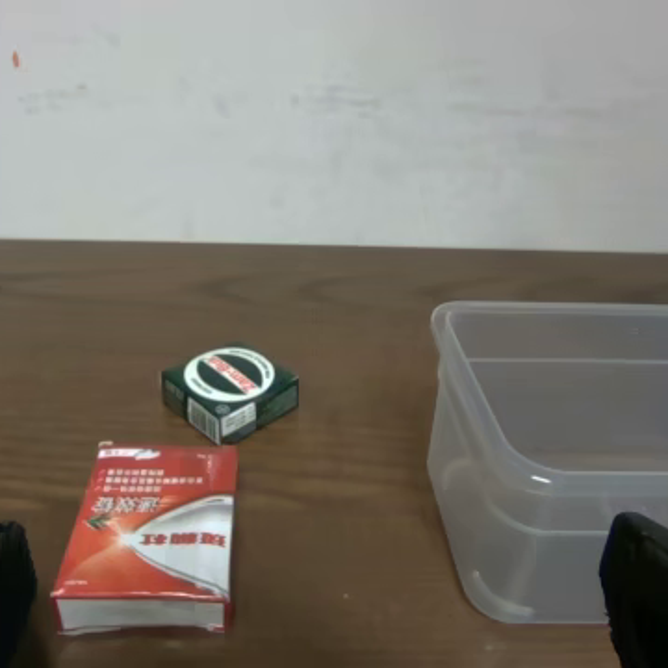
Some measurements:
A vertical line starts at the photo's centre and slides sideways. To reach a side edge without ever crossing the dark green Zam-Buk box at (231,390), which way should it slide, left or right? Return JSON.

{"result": "right"}

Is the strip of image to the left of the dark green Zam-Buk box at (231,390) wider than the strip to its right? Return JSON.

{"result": "no"}

